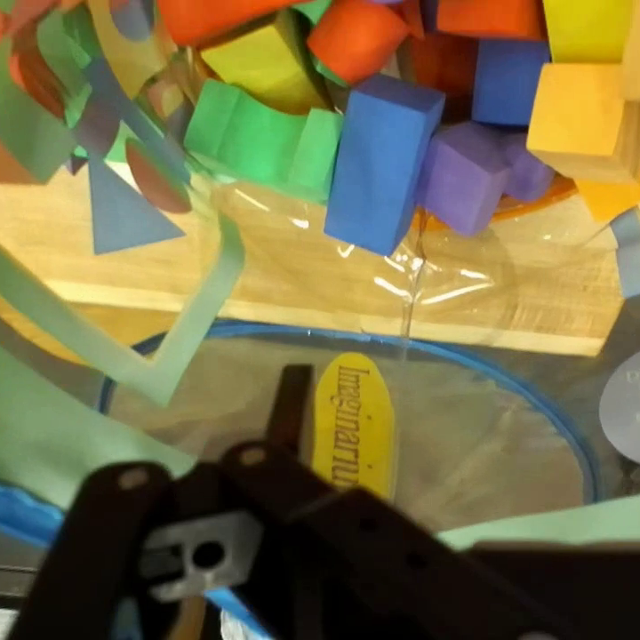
Looking from the camera, should the label 'the yellow block at [257, 60] is on the right of the blue block at [396, 108]' be rejected?
(A) yes
(B) no

(A)

If a scanner swept across the photo starting from its left edge, which would it reach first, the yellow block at [257, 60] or the blue block at [396, 108]?
(A) the yellow block
(B) the blue block

(A)

